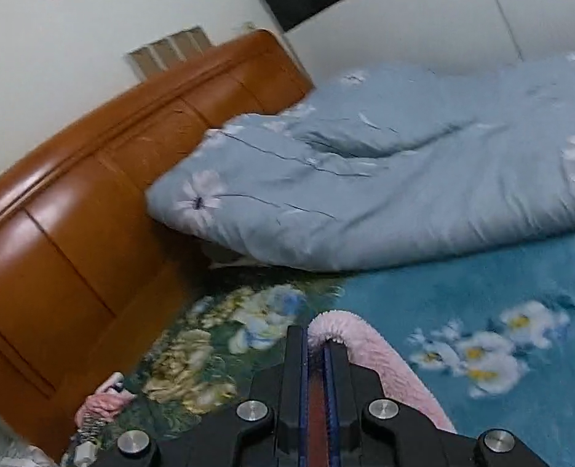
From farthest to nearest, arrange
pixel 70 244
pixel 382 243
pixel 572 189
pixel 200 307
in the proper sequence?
pixel 200 307 > pixel 70 244 > pixel 382 243 > pixel 572 189

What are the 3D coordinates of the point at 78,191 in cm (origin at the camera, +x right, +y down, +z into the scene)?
(-57.1, -11.6, 90.8)

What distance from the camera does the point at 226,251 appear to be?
1001 millimetres

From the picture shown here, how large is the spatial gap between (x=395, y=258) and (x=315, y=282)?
0.199 meters

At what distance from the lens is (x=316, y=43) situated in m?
1.788

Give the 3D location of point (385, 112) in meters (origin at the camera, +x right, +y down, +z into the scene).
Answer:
(0.303, -0.376, 1.100)

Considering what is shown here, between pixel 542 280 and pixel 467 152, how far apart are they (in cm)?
36.7

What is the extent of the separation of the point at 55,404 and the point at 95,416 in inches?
5.35

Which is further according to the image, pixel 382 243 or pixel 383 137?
pixel 383 137

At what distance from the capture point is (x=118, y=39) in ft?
3.938

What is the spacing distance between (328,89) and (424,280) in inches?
38.26

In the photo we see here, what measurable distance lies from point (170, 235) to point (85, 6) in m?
0.977

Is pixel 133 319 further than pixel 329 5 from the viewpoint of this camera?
No

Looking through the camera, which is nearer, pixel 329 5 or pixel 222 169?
pixel 222 169

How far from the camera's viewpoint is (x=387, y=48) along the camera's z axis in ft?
5.313

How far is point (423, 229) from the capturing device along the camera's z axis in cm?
63.9

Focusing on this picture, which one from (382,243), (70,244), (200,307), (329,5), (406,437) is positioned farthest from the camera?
(329,5)

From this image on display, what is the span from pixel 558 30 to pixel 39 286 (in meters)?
2.079

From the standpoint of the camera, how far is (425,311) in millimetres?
551

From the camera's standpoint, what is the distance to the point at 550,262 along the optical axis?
0.461 metres

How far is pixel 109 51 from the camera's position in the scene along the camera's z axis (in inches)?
46.04

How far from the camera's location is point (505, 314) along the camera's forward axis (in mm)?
449

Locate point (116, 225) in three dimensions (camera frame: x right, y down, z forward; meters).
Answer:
(-0.469, -0.023, 0.955)
